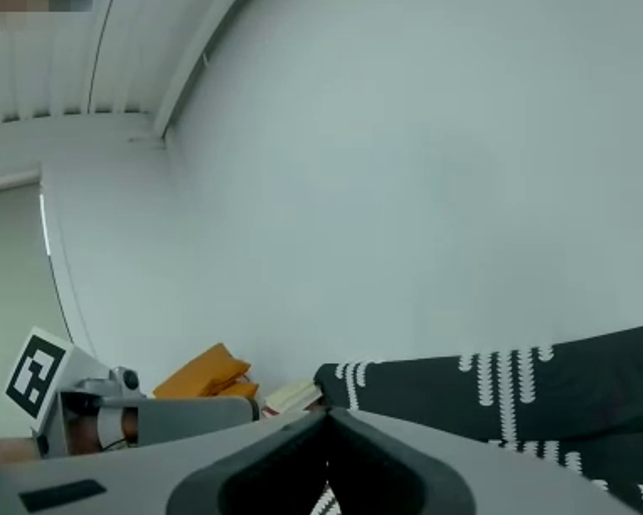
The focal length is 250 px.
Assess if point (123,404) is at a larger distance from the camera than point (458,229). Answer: no
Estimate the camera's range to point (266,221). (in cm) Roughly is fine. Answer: 133
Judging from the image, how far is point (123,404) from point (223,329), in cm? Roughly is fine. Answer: 182
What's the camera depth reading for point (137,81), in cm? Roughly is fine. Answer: 148
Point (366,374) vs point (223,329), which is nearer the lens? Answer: point (366,374)
